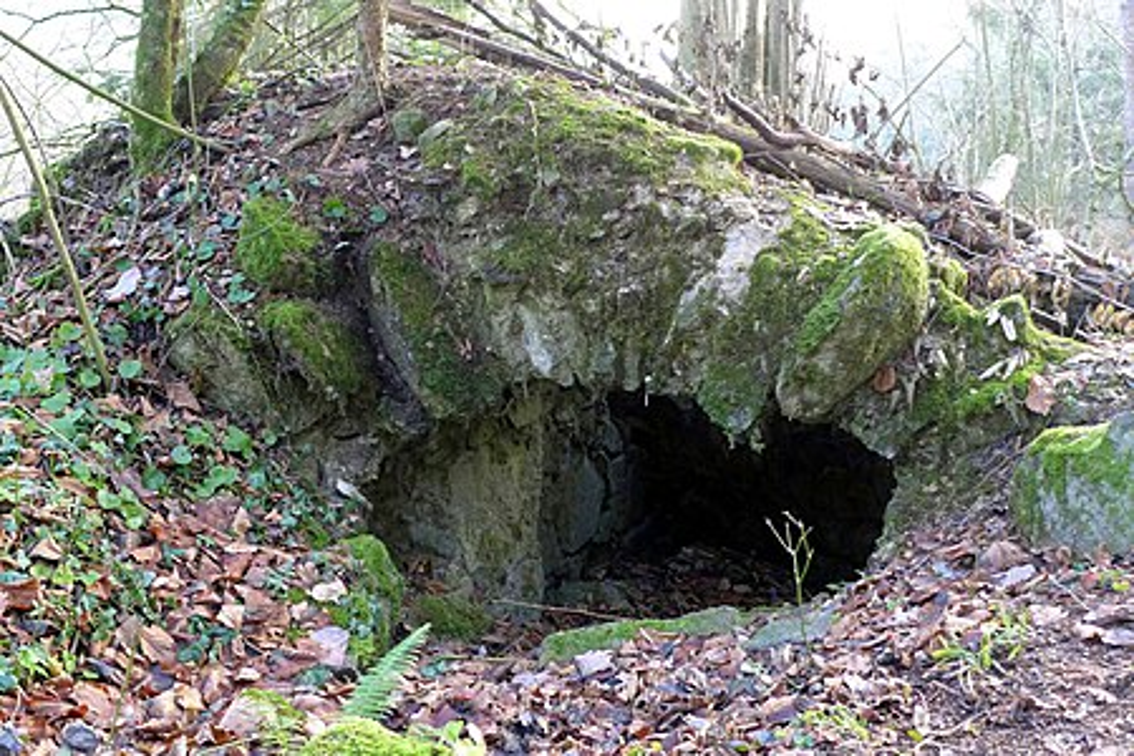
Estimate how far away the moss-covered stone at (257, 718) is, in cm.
318.8
